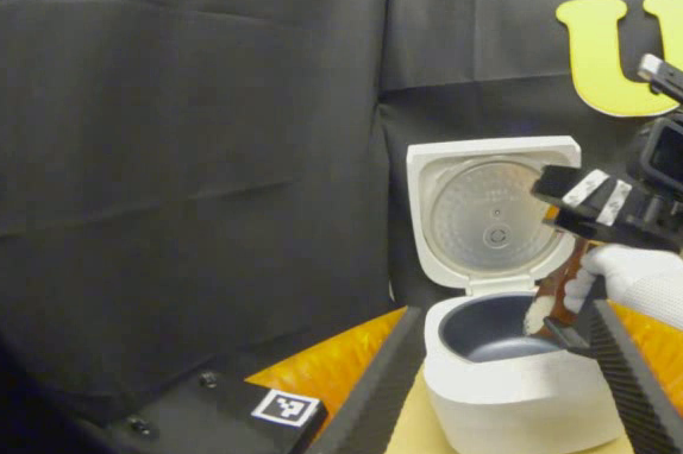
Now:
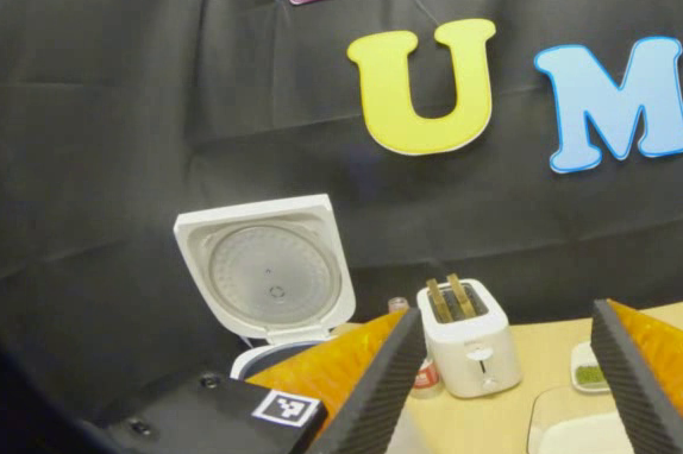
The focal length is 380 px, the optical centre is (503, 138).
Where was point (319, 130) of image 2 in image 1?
[522, 85]
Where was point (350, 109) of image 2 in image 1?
[557, 67]
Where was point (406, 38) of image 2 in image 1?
[616, 5]
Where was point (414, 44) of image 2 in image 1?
[624, 11]
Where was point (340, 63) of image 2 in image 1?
[547, 23]
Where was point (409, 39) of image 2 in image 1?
[619, 6]
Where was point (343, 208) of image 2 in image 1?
hidden
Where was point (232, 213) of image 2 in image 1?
[475, 146]
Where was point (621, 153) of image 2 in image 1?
out of view
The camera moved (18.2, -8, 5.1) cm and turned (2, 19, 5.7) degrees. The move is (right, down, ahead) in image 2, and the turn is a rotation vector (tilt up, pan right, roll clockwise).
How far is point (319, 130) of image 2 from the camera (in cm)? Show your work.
Match in image 1: (522, 85)
Lens distortion: too large to triangulate
Depth by eye ≈ 86.5 cm
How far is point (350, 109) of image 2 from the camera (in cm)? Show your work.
Match in image 1: (557, 67)
Lens distortion: too large to triangulate
Depth by eye ≈ 86.9 cm
